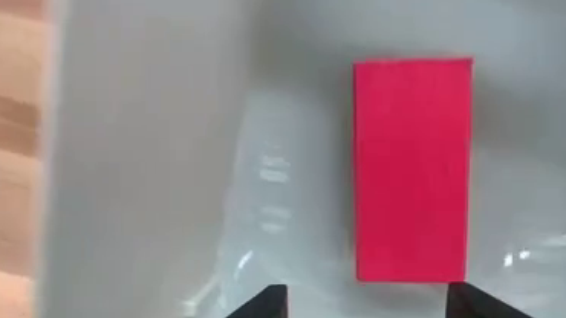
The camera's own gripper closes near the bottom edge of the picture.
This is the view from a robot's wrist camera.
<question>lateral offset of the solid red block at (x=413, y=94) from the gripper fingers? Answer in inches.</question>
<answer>Right 0.5 inches</answer>
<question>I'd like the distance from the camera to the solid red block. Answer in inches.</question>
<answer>5.0 inches</answer>
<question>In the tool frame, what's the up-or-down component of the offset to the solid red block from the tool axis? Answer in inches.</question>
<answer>Up 1.6 inches</answer>
